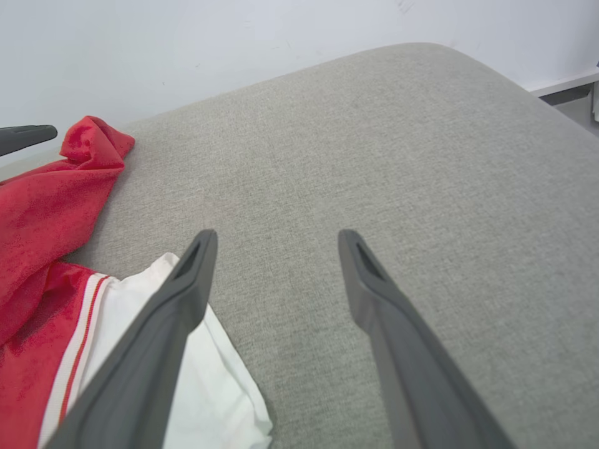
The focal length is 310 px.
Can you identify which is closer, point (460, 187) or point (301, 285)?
point (301, 285)

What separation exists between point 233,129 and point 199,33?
0.956 feet

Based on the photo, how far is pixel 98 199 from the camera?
24.6 centimetres

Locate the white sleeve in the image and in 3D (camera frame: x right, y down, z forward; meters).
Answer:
(213, 400), at (-0.044, 0.089, 0.151)

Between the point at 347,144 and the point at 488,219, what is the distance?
0.119 m

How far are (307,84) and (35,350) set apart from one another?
34.6cm

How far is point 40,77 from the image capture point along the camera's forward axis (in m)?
0.458

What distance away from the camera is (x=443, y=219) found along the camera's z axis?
0.671ft

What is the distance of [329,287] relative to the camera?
0.183 m

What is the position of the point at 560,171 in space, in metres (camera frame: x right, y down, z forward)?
(0.182, -0.037, 0.220)

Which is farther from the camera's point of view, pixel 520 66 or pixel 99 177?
pixel 520 66

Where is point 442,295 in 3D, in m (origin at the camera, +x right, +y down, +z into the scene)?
(0.079, 0.039, 0.175)

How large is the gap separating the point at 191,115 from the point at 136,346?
0.345 m

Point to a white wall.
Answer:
(251, 38)

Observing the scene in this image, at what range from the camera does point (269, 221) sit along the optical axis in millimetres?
219

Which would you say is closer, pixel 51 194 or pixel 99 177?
pixel 51 194

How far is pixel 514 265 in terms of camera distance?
18.1 centimetres

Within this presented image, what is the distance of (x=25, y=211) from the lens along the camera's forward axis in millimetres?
186

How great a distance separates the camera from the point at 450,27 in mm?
569
